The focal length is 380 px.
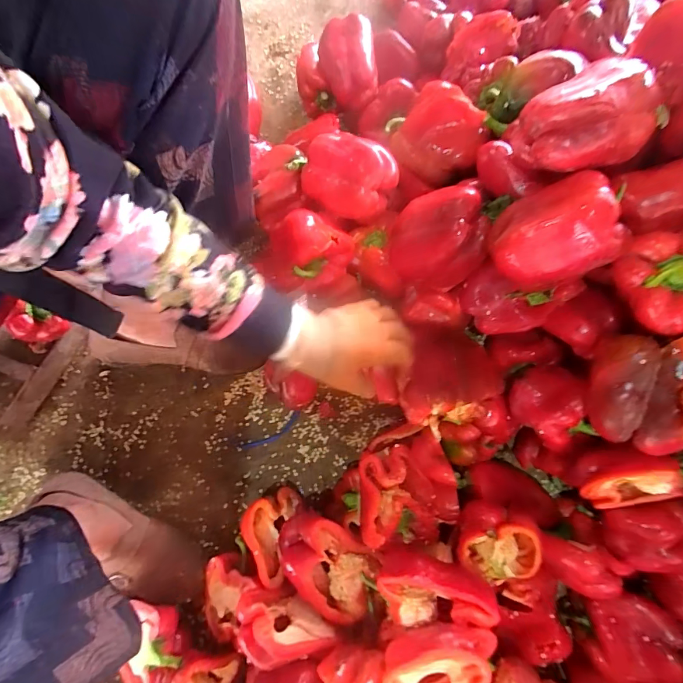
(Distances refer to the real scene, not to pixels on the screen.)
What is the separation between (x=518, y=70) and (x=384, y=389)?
0.40 meters

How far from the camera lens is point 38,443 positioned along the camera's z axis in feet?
1.78

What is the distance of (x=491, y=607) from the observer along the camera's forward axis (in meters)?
0.36

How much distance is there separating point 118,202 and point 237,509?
1.388 ft

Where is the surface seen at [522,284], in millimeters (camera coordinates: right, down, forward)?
(191, -60, 396)

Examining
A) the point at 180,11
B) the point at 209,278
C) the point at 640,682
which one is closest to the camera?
the point at 180,11

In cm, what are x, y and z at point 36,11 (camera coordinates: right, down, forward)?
(-18.4, -19.9, 22.7)

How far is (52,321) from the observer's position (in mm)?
511

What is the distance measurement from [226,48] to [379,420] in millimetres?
454

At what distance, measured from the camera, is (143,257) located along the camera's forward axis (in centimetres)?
28.6

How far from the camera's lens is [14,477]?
0.53 meters

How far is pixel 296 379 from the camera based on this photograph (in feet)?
1.72

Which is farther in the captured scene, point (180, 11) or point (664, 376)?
point (664, 376)

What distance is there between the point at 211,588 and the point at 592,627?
459 mm

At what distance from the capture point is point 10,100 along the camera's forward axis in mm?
169

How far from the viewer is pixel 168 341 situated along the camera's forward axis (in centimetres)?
49.5

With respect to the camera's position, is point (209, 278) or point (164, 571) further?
point (164, 571)

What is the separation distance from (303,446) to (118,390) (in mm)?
288

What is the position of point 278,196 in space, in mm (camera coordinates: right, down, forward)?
(-86, -198, 514)

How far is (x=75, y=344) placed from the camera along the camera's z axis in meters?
0.55

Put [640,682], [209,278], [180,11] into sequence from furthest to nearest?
[640,682] → [209,278] → [180,11]

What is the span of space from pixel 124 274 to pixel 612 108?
0.43 metres
